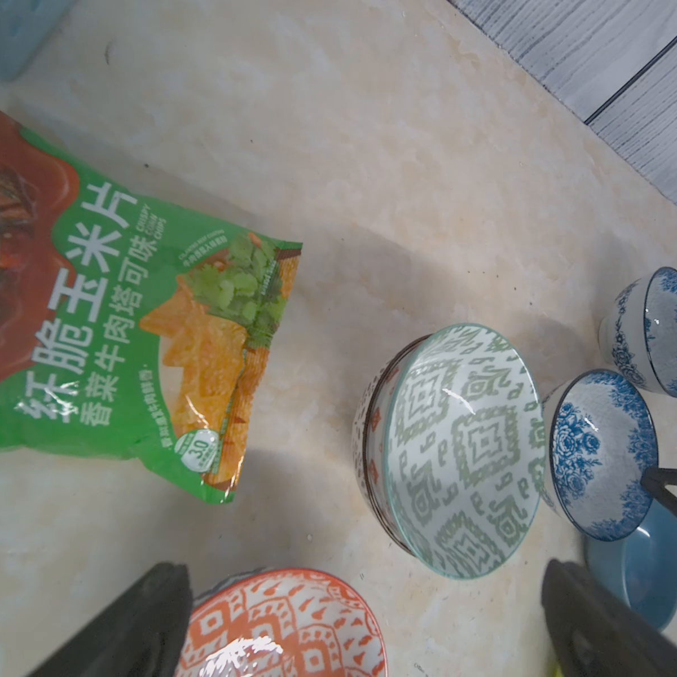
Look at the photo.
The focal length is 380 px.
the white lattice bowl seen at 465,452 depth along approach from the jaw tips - 0.127 meters
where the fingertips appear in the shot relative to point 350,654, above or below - above
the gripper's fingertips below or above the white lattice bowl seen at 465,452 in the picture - below
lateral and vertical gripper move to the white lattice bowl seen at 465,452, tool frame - right by 0.072 meters; down by 0.072 meters
